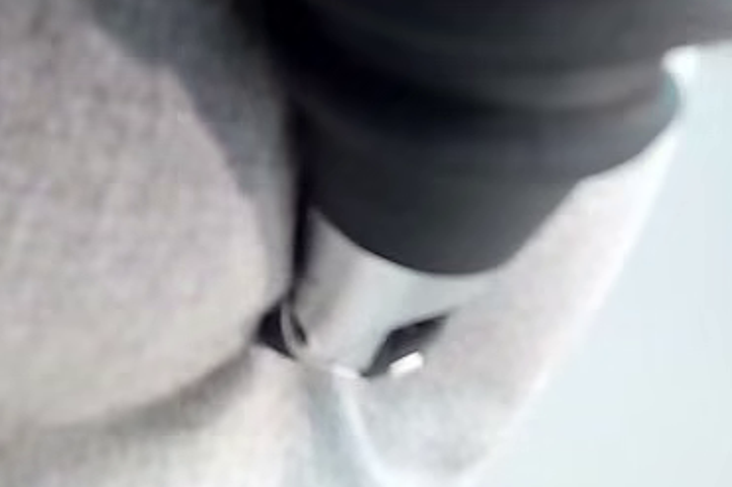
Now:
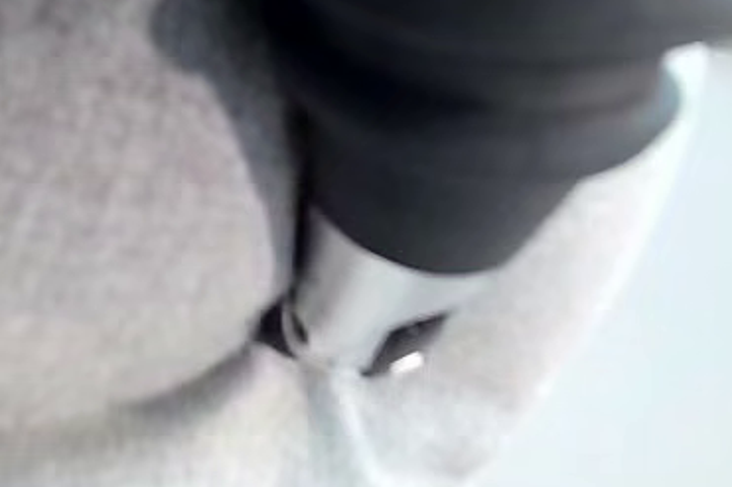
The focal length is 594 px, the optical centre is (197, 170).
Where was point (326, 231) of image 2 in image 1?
on the gripper
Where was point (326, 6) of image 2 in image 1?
on the gripper
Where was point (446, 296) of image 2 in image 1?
on the gripper
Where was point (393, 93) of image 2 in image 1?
on the gripper
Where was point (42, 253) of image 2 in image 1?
moved
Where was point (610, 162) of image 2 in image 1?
on the gripper
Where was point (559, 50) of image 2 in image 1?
on the gripper
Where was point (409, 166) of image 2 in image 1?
on the gripper
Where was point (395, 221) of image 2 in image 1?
on the gripper
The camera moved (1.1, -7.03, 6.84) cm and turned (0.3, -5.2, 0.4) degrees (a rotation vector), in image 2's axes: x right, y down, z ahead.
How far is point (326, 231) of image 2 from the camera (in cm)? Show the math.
In image 1: it moves with the camera, so can't triangulate
Estimated depth ≈ 8.1 cm
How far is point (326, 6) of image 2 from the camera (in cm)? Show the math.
In image 1: it moves with the camera, so can't triangulate
Estimated depth ≈ 6.0 cm
